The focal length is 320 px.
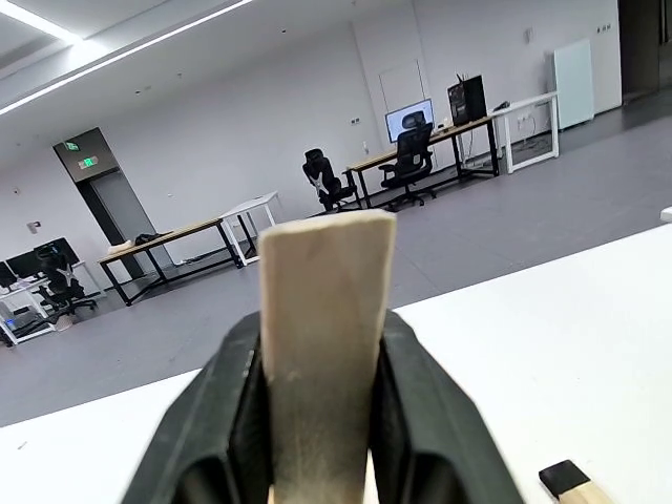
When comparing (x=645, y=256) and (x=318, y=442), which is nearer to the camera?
(x=318, y=442)

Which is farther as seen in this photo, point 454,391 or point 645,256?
point 645,256

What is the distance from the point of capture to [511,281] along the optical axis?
17.36 inches

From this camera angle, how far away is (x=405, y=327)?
74mm

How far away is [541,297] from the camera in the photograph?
1.293 ft

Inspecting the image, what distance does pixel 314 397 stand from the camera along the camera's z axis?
66 millimetres

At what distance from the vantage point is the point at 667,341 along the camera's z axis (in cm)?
28.3

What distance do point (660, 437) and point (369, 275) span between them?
11.88 inches

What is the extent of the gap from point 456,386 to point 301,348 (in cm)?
3.1

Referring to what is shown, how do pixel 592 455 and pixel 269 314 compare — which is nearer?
pixel 269 314

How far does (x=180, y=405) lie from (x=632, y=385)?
13.77 inches

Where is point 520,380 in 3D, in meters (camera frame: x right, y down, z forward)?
(0.179, 0.097, 0.303)

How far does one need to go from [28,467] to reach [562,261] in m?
0.81

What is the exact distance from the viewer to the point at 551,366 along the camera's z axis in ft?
1.00

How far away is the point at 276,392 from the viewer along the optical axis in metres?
0.07

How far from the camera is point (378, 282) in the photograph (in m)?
0.06

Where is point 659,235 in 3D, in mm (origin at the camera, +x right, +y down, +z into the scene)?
(429, -56, 412)

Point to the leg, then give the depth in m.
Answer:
[327, 273], 0.060 m
